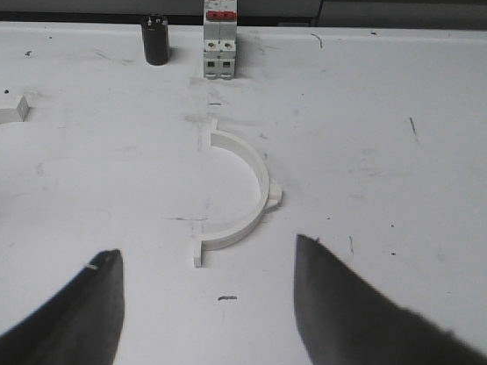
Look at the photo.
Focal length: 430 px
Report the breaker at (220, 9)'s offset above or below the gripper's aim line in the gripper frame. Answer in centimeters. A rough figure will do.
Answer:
up 6 cm
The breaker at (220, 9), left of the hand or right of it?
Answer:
right
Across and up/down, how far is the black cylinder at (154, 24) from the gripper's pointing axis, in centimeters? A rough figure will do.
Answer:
left 6 cm and up 4 cm
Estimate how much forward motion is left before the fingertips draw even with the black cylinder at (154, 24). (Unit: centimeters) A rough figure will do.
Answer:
~40 cm
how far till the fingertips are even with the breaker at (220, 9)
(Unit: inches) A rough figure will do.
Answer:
~15 in
